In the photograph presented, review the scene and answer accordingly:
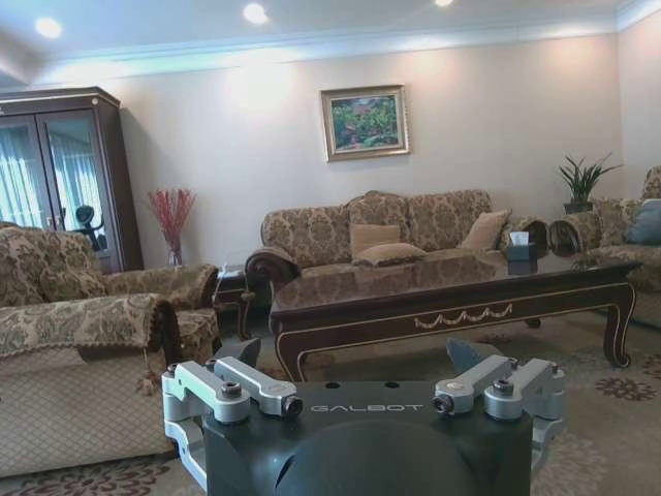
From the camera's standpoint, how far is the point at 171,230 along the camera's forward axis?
3589mm

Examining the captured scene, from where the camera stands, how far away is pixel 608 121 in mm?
4065

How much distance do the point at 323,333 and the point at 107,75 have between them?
3300 mm

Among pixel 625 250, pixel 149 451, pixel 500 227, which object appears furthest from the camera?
pixel 500 227

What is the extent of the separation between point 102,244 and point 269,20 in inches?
91.57

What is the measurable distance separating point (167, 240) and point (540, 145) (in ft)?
12.050

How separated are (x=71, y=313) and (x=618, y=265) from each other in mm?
2258

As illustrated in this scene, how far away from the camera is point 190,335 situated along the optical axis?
180.7 cm

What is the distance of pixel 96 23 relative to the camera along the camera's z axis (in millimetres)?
3088

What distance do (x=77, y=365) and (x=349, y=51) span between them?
3428 mm

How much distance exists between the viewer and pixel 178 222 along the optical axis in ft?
11.910

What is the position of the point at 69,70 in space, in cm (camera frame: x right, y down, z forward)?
(-231.7, -161.4, 355.5)

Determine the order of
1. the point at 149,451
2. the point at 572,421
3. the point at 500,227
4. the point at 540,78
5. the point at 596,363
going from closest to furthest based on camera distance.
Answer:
the point at 572,421, the point at 149,451, the point at 596,363, the point at 500,227, the point at 540,78

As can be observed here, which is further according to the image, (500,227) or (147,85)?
(147,85)

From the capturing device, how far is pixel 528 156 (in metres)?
4.011

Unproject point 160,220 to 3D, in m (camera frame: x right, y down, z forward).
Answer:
(-1.503, -0.289, 3.550)

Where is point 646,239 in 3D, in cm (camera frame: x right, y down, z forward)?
(189.3, -8.8, 243.6)

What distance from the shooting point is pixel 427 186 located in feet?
12.949

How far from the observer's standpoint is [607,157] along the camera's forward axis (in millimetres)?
4087

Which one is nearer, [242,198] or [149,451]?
[149,451]

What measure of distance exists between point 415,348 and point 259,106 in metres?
2.578

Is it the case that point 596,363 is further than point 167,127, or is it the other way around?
point 167,127

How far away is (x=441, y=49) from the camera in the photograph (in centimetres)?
386.1
